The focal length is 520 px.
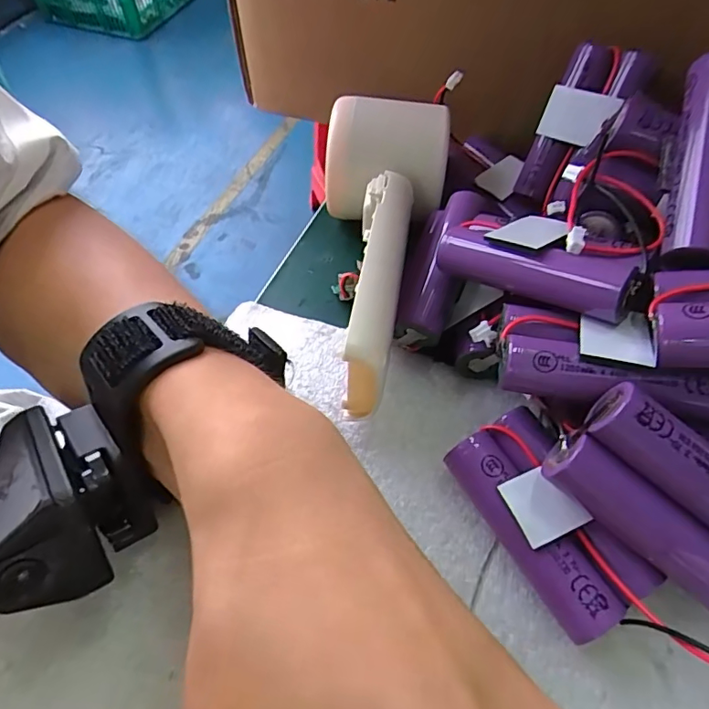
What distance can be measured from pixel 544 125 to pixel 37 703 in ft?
0.916

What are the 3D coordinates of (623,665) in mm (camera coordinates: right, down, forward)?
(80, 92, 155)

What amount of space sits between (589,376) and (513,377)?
0.072 ft

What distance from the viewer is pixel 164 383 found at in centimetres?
14.3

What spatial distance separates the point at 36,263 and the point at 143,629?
0.142 metres

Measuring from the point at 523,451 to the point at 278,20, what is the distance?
0.838 ft

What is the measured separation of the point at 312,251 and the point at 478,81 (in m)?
0.224

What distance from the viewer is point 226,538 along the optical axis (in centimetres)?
11.1

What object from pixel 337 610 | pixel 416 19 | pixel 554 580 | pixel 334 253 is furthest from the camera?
pixel 416 19

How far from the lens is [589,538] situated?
157 millimetres

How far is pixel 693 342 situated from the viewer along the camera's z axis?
0.469 ft

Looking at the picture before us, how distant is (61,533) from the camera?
0.136 m

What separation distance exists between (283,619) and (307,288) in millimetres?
175

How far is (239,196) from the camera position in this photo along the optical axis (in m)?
1.431

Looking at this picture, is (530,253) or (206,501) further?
(530,253)

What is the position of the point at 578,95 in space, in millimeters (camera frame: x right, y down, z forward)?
(96, -110, 223)

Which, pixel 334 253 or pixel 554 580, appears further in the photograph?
pixel 334 253

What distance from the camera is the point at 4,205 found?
0.696ft

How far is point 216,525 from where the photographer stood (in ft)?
0.372

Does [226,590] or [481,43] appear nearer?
[226,590]

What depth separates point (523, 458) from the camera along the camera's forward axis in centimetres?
16.9

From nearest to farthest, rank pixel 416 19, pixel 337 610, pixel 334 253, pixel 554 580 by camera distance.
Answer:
1. pixel 337 610
2. pixel 554 580
3. pixel 334 253
4. pixel 416 19

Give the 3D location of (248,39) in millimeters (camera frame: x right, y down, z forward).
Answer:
(-60, -180, 300)
